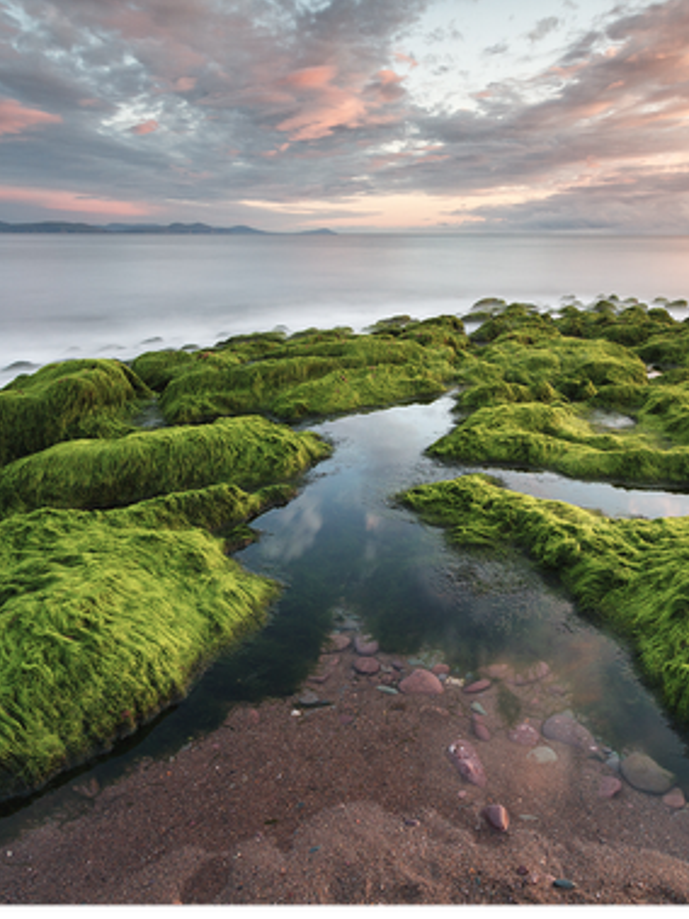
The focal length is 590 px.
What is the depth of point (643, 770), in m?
2.486
